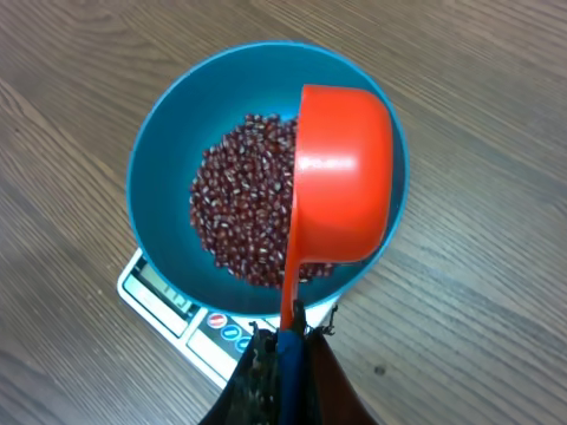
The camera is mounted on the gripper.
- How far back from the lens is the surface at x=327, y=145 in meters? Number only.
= 0.092
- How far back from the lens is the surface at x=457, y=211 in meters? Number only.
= 0.295
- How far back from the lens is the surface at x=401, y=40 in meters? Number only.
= 0.336
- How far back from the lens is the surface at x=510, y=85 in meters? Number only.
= 0.308
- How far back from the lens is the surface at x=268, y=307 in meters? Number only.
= 0.223
